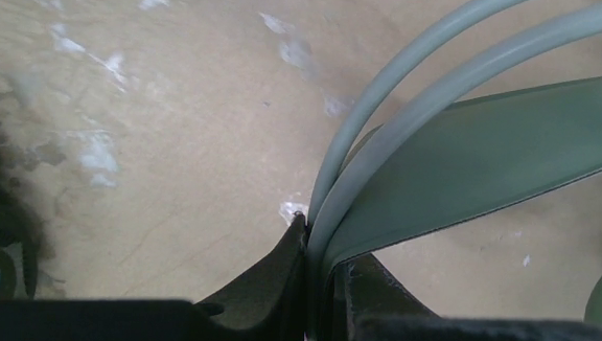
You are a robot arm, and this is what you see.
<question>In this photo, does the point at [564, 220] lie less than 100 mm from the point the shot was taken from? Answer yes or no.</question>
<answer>No</answer>
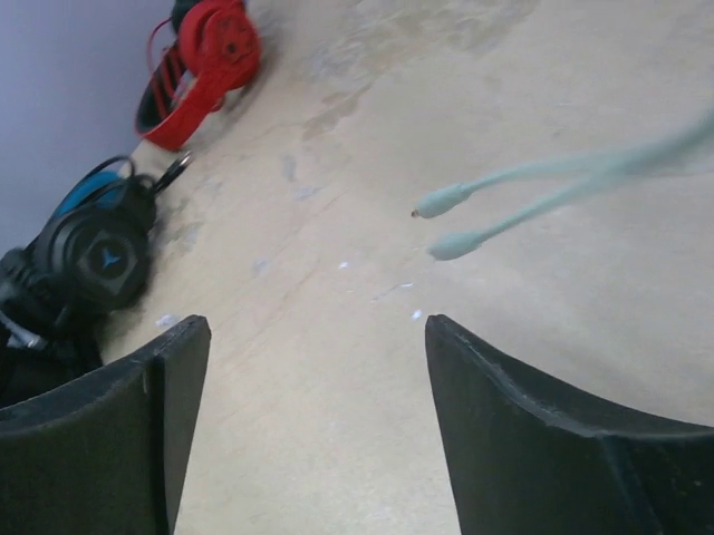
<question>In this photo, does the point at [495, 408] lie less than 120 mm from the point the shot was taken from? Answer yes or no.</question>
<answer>Yes</answer>
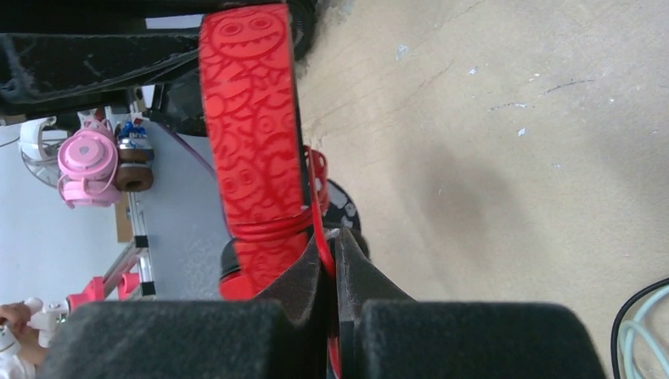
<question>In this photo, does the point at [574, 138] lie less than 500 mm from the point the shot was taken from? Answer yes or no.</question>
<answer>Yes</answer>
